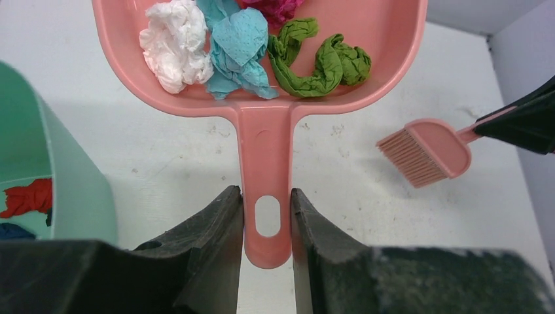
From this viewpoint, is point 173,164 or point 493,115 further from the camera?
point 173,164

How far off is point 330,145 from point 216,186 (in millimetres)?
232

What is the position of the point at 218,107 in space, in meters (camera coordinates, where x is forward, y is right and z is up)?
(0.127, -0.025, 0.024)

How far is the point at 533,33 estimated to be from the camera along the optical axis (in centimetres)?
75.1

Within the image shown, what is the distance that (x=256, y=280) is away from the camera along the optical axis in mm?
443

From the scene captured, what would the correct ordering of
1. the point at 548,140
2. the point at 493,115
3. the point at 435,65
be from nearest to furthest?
the point at 548,140 < the point at 493,115 < the point at 435,65

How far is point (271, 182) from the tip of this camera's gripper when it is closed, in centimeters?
1.4

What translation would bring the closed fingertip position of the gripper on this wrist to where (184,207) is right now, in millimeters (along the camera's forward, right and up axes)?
(293, -137, -57)

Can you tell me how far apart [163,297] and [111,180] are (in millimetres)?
434

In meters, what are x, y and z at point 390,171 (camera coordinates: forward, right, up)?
(0.578, 0.234, -0.021)

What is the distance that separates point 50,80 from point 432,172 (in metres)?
0.624

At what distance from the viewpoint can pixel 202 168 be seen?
0.468 meters

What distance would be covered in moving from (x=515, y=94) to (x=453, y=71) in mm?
216

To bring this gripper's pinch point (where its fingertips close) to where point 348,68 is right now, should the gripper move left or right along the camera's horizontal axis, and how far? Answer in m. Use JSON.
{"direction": "right", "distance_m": 0.038}

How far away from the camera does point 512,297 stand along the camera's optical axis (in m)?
0.029

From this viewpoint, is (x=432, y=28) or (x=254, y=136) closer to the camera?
(x=254, y=136)

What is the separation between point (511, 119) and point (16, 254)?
467 millimetres

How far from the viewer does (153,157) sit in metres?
0.450

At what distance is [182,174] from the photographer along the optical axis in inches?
17.92

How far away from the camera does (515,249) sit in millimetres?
619

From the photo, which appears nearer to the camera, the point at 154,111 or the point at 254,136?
the point at 254,136

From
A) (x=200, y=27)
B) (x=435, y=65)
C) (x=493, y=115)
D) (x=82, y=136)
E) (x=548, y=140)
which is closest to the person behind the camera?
(x=200, y=27)

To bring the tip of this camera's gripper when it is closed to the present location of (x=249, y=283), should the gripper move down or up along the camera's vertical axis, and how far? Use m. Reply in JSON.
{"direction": "down", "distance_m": 0.174}

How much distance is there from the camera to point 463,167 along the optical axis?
43.3 centimetres

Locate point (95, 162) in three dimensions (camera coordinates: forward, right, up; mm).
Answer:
(423, -271, -3)

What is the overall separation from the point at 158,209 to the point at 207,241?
1.284 feet

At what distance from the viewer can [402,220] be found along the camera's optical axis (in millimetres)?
554
